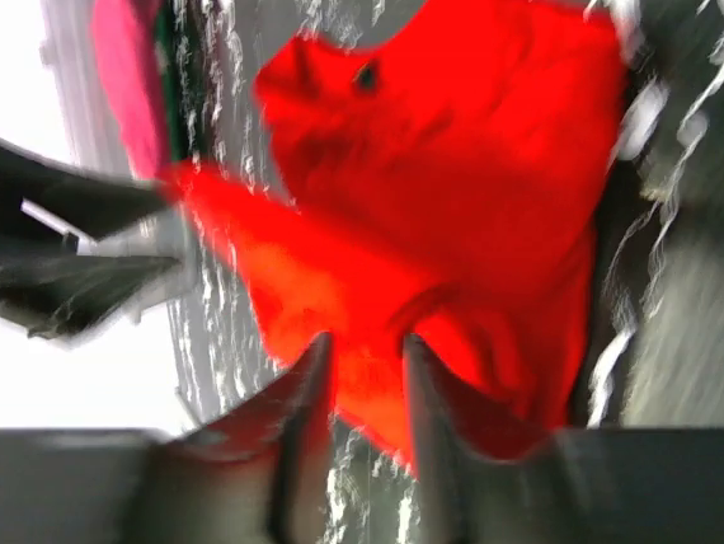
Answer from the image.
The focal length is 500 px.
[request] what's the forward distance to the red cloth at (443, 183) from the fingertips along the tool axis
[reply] 11.4 centimetres.
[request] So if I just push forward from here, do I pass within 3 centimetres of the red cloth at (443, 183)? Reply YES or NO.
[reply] NO.
